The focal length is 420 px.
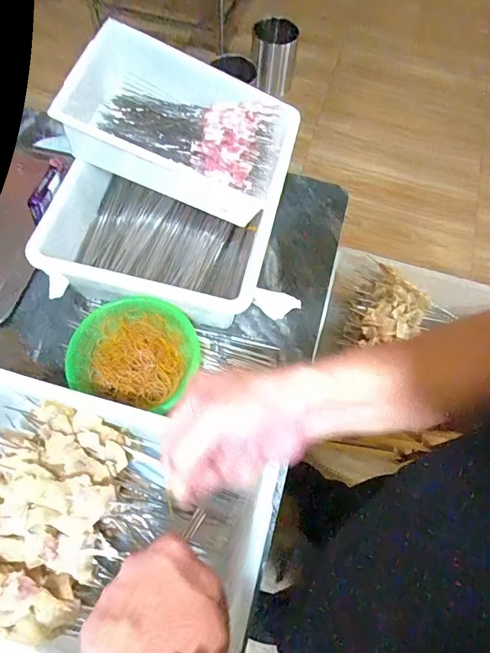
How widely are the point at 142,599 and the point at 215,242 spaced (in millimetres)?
581

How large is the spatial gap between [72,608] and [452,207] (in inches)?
73.48

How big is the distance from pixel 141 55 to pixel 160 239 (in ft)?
0.951

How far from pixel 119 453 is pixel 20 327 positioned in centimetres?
30.1

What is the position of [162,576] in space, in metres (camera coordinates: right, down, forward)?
(-0.056, 0.169, 0.281)

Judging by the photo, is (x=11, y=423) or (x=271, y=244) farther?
(x=271, y=244)

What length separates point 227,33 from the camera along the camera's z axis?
92.4cm

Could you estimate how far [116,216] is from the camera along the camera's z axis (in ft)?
2.326

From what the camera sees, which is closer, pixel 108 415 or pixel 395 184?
pixel 108 415

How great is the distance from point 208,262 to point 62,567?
0.508m

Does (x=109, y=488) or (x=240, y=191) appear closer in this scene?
(x=109, y=488)

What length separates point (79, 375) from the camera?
61.3 cm

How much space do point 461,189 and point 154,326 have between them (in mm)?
1652

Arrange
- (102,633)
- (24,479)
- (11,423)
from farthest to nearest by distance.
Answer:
1. (11,423)
2. (24,479)
3. (102,633)

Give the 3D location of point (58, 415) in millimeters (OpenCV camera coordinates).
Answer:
(-237, 114, 530)

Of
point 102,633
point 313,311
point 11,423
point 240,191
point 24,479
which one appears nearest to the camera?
point 102,633

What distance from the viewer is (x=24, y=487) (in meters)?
0.470

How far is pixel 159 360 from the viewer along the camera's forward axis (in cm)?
65.1

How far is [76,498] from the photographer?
48.4cm

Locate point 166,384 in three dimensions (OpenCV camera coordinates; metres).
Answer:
(-0.121, 0.089, 0.639)

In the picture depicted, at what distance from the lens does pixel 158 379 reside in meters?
0.640

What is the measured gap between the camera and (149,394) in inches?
24.83

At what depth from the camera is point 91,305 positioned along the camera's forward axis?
69.9 cm
